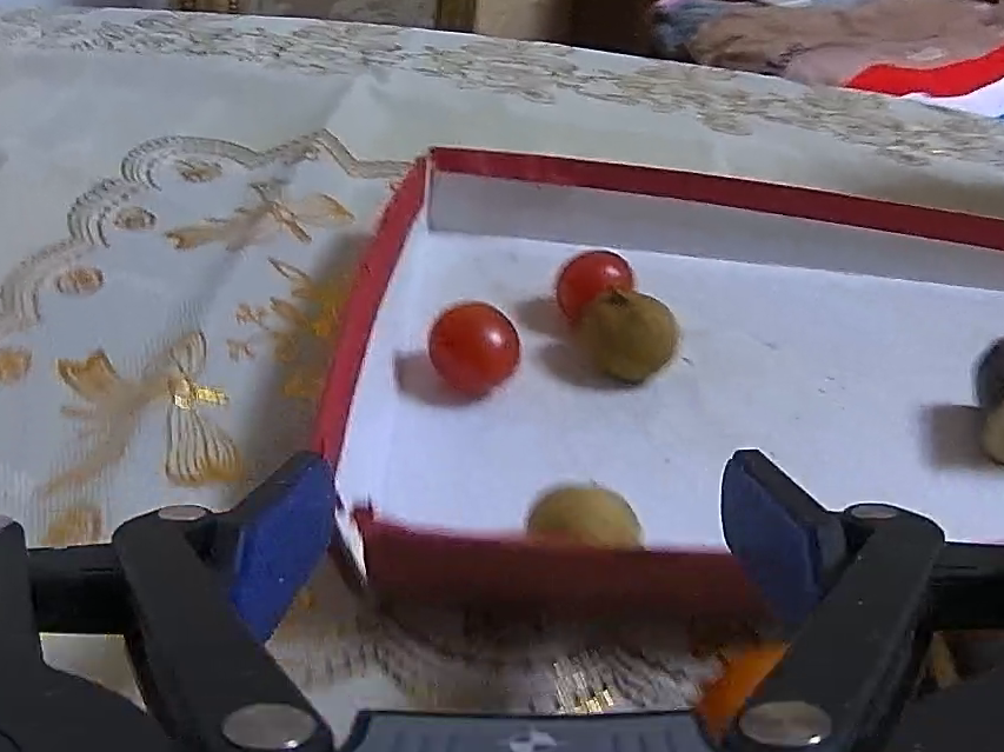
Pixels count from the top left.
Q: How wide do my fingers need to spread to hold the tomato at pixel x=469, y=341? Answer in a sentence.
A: The tomato at pixel x=469, y=341 is approximately 2.6 cm in width.
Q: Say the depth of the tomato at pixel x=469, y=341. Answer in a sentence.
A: Along the camera's viewing axis, the tomato at pixel x=469, y=341 is 25.4 cm out.
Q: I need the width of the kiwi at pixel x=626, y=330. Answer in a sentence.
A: In reality, the kiwi at pixel x=626, y=330 is 2.8 cm wide.
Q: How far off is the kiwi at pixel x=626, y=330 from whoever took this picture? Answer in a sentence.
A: The depth of the kiwi at pixel x=626, y=330 is 27.1 cm.
